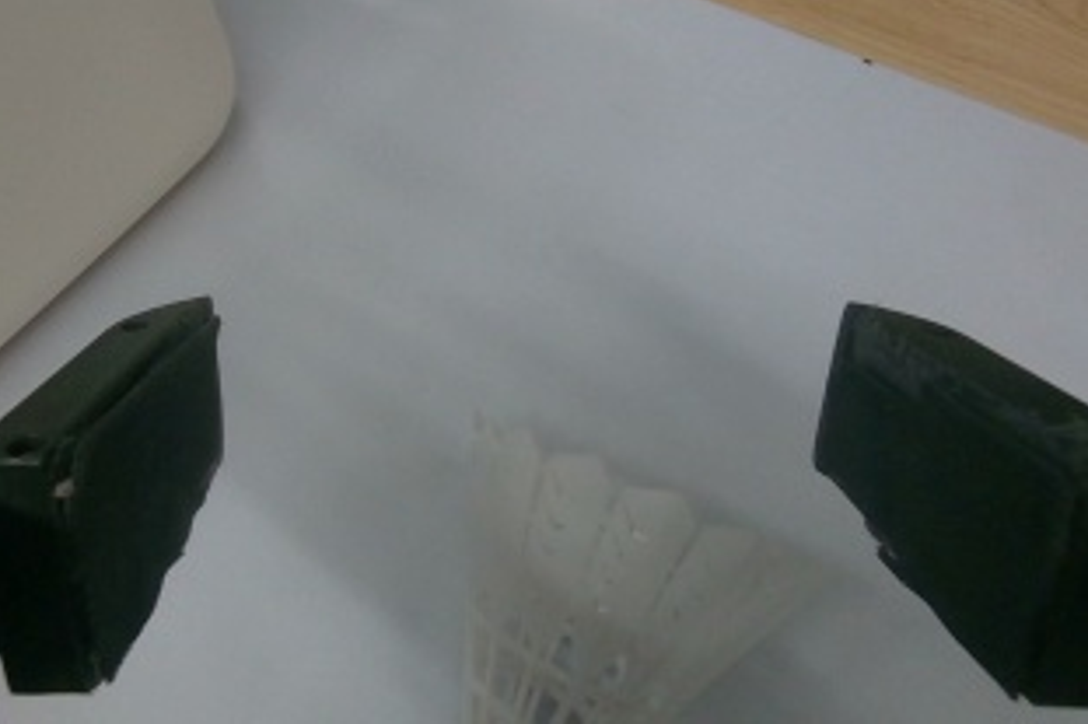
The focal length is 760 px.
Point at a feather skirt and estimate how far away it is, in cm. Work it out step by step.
Position in the image: (613, 582)
Opposite edges: (476, 573), (818, 586)
Span in the image = √((818 − 476)² + (586 − 573)²) = 342 px
Real span ≈ 7.0 cm
Depth = focal length × real span / span in the image = 760 × 7.0 / 342 = 15.6 cm
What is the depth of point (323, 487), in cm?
17.4
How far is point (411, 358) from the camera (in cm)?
18.7
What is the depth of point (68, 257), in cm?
18.9
